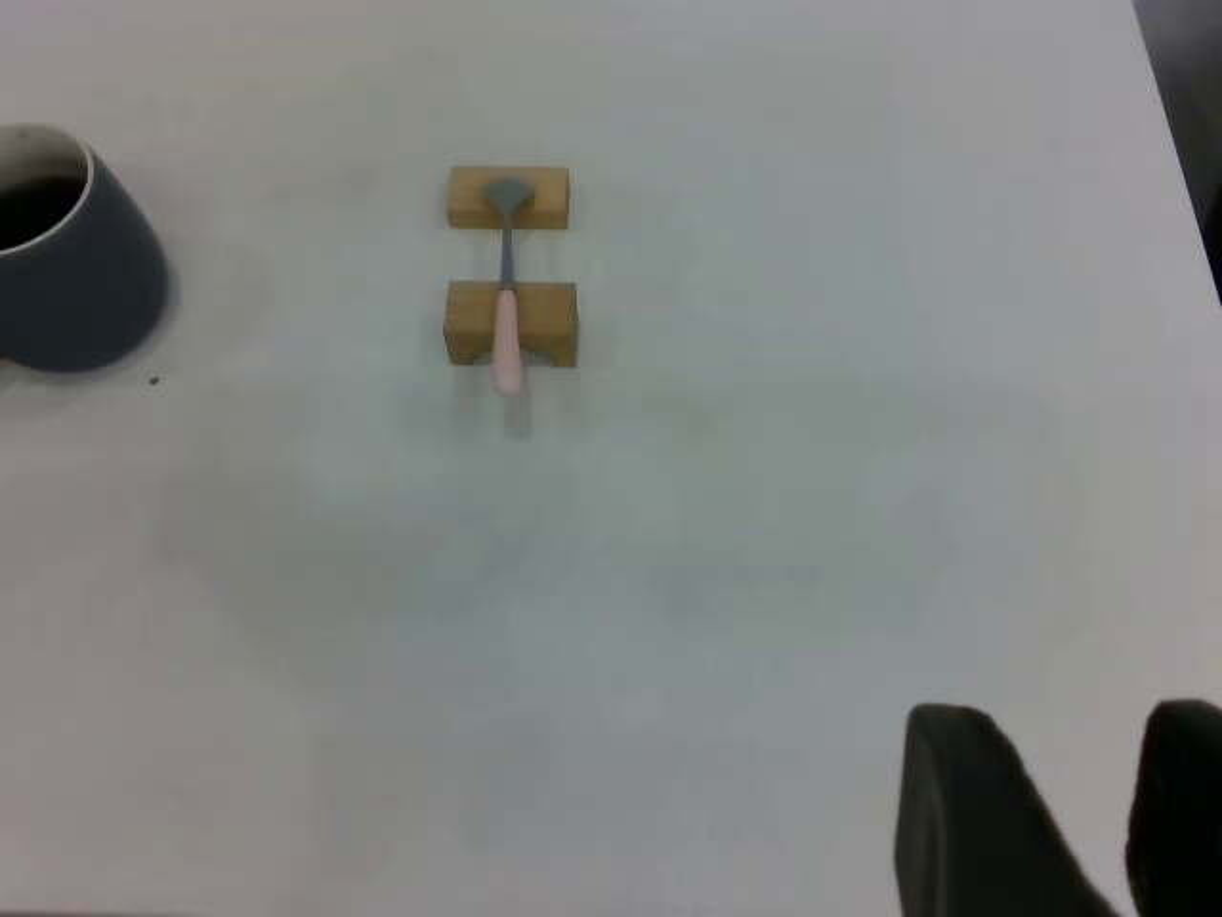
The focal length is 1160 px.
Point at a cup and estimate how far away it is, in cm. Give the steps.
Position in the image: (67, 266)
Opposite edges: (84, 144), (84, 371)
Span in pixels = 371 - 144 = 227 px
Real span ≈ 10.3 cm
Distance from the camera = focal length × real span / span in pixels = 1160 × 10.3 / 227 = 52.6 cm
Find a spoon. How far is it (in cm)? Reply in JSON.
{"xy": [508, 306], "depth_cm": 53.4}
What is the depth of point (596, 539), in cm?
50.8
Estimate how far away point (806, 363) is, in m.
0.552
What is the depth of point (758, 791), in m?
0.457
